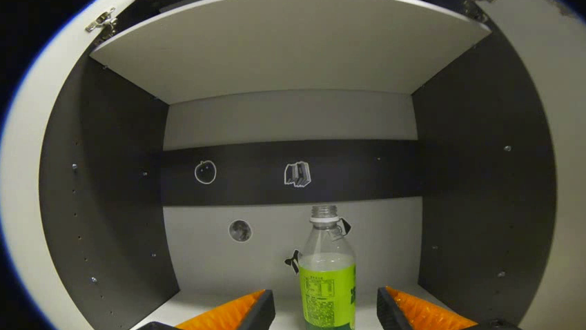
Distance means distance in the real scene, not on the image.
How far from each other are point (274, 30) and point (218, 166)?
26.8 cm

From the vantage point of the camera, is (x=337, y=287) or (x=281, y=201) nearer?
(x=337, y=287)

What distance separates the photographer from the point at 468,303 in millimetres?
171

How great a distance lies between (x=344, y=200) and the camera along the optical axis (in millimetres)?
363

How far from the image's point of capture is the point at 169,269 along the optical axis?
1.143 ft

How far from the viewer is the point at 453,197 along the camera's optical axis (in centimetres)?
25.7

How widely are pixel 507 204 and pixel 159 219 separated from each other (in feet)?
1.768

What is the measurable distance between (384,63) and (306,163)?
22.9cm

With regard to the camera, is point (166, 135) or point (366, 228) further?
point (166, 135)

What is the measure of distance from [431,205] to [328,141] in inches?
8.74

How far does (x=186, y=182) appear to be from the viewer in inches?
15.06

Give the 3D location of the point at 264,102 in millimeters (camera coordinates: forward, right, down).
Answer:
(399, -56, -133)

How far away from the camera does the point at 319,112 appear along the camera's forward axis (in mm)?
390

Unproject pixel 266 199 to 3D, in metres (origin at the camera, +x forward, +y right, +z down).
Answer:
(0.370, -0.046, 0.066)

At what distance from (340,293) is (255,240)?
210 millimetres

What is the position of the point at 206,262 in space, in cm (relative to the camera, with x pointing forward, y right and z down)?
(36.1, -17.2, 20.3)

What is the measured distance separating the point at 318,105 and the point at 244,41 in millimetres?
198

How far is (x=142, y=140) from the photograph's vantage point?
32.7cm

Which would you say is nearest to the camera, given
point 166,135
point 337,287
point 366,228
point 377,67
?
point 337,287

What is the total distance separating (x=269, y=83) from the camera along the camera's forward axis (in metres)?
0.371

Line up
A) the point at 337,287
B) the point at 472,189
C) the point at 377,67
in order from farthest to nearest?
the point at 377,67, the point at 472,189, the point at 337,287

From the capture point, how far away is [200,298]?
0.336 m
